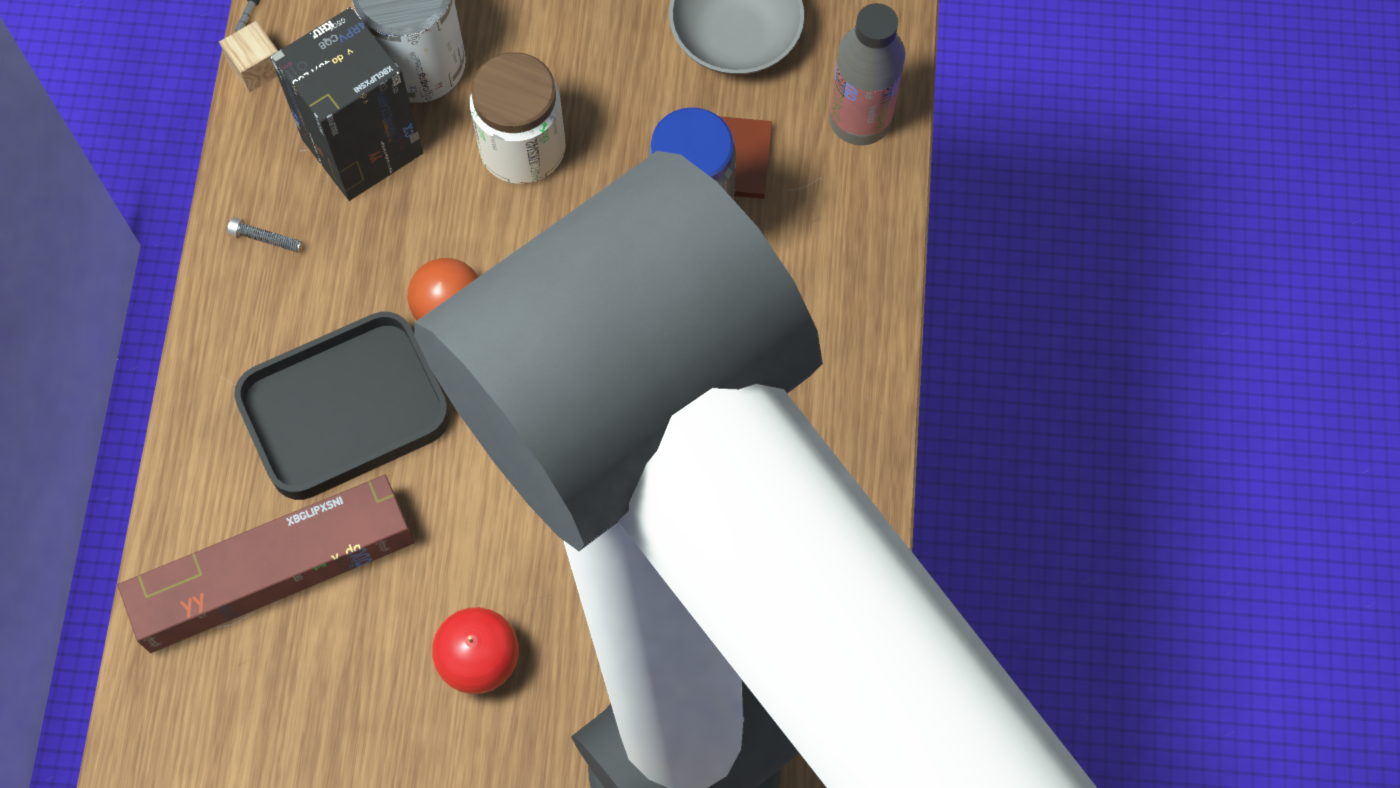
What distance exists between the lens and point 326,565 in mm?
1376

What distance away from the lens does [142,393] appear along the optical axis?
216.8 cm

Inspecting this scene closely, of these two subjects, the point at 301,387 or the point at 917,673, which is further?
the point at 301,387

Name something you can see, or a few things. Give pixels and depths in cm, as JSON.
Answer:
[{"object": "bottle", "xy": [867, 77], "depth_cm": 143.7}, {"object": "box", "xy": [264, 564], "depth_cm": 136.9}]

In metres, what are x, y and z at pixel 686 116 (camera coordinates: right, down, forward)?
(-0.010, -0.196, 1.379)

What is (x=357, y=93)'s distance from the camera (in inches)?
55.08

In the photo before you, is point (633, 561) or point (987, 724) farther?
point (633, 561)

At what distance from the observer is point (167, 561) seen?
4.623ft

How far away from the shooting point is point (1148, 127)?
2296 mm

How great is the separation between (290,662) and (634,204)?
79.4 centimetres

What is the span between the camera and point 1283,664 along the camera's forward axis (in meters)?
2.072

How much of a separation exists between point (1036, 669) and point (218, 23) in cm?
121.5

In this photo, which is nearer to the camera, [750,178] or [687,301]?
[687,301]

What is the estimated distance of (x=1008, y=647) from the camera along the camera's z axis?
207.6cm

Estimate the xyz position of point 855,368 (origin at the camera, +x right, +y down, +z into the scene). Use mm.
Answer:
(117, -19, 1466)

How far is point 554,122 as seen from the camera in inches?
57.32

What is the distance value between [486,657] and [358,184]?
39.6cm

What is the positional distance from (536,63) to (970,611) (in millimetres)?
900
